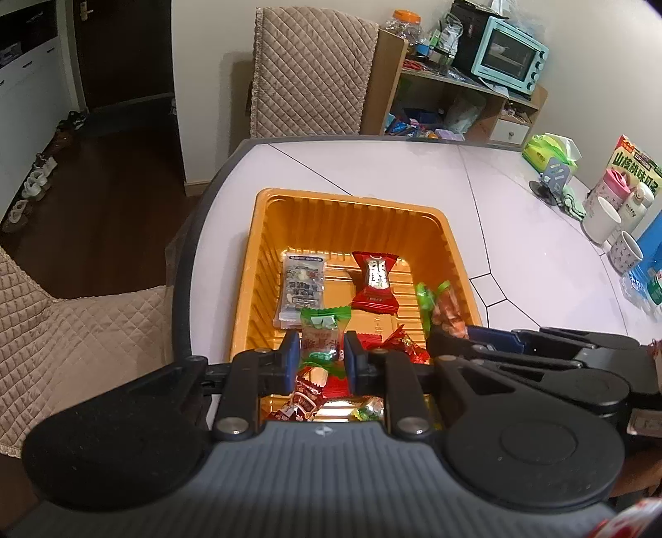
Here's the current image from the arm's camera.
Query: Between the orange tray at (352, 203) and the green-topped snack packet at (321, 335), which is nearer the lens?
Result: The green-topped snack packet.
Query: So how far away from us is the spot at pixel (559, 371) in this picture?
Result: About 11.6cm.
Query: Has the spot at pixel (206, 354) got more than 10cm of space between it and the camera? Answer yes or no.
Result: Yes.
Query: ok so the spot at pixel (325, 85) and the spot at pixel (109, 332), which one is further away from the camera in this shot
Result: The spot at pixel (325, 85).
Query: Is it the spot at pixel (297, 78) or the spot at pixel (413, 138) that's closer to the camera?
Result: The spot at pixel (413, 138).
